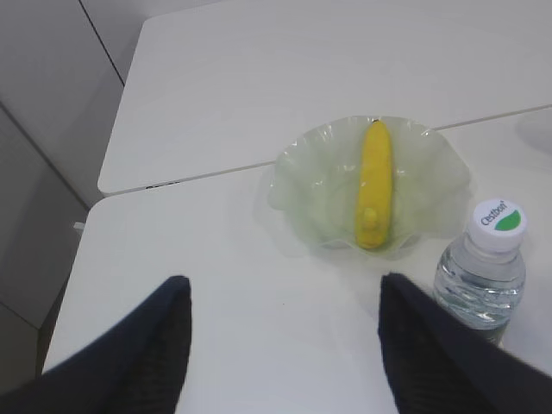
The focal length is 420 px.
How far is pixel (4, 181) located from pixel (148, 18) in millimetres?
Approximately 596 millimetres.
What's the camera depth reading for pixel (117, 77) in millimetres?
Roughly 1133 millimetres.
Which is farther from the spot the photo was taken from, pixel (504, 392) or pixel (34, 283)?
Probably pixel (34, 283).
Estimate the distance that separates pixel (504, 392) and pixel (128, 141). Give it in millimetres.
It comes to 703 millimetres.
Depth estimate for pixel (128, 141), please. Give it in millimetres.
Maybe 701 millimetres.
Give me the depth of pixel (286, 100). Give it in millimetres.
About 696 millimetres.
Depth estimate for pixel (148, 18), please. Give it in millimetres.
I'd say 1026 millimetres.
